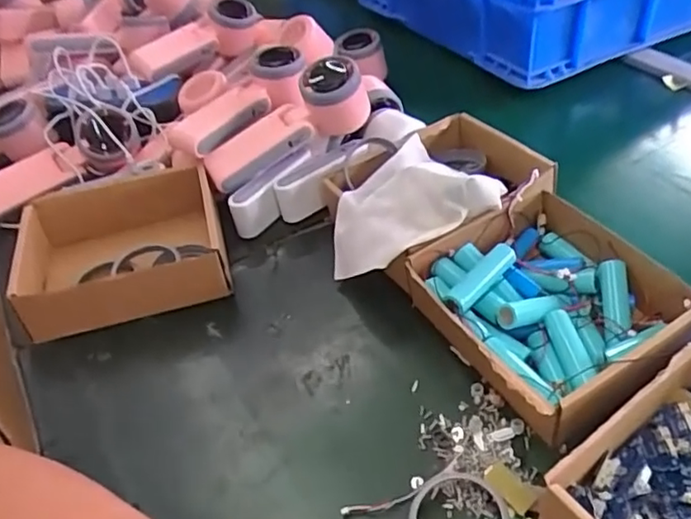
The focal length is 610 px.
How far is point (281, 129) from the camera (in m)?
0.549
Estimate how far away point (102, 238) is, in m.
0.504
